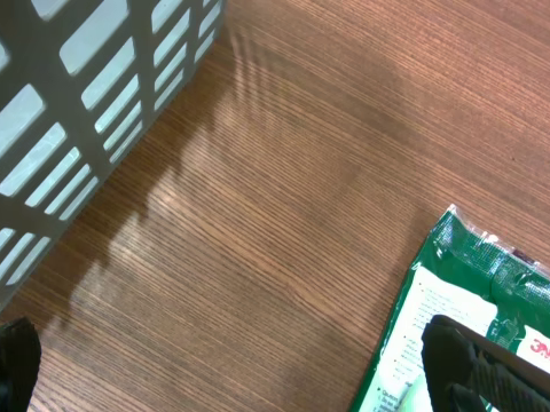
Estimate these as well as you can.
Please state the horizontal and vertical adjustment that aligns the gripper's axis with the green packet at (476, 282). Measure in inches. right by 6.0, then down by 2.9
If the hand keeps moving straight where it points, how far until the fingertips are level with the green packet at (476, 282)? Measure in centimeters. 11.8
